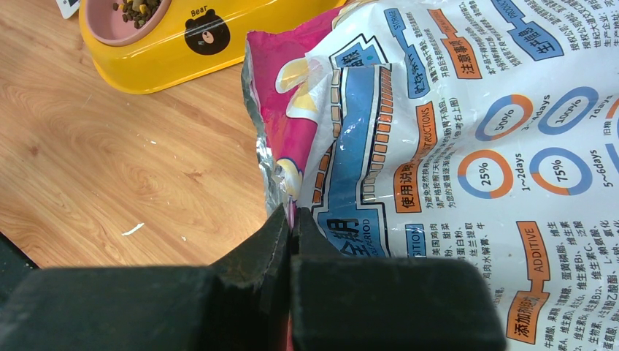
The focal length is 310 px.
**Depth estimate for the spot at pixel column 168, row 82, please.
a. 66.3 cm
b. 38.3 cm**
b. 38.3 cm

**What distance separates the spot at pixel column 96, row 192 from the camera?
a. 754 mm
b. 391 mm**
b. 391 mm

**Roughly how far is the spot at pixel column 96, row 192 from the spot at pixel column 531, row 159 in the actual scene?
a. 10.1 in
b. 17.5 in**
b. 17.5 in

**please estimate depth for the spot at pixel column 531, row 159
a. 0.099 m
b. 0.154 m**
b. 0.154 m

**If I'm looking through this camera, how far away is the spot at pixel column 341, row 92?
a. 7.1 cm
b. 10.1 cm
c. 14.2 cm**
c. 14.2 cm

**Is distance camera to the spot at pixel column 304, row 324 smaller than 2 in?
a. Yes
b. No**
a. Yes

